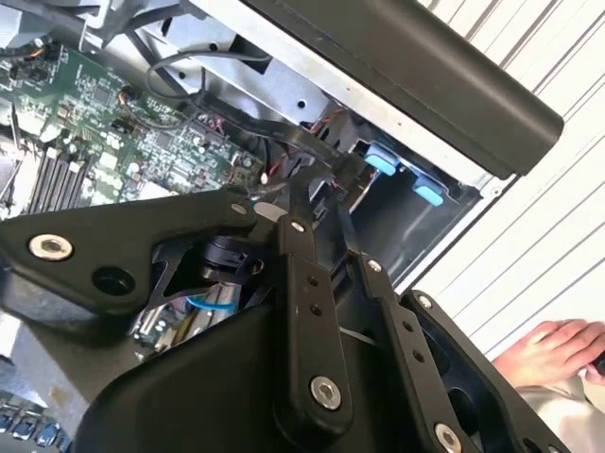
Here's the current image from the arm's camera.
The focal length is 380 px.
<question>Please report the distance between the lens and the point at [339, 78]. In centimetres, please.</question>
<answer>16.3 centimetres</answer>
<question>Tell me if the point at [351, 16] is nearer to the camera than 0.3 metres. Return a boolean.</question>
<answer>true</answer>
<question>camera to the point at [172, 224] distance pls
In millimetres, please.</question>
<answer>91 millimetres</answer>
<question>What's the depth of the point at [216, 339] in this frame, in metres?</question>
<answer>0.074 metres</answer>
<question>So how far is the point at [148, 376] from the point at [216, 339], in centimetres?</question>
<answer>1.6 centimetres</answer>
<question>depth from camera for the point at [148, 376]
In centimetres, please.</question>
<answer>6.1 centimetres</answer>
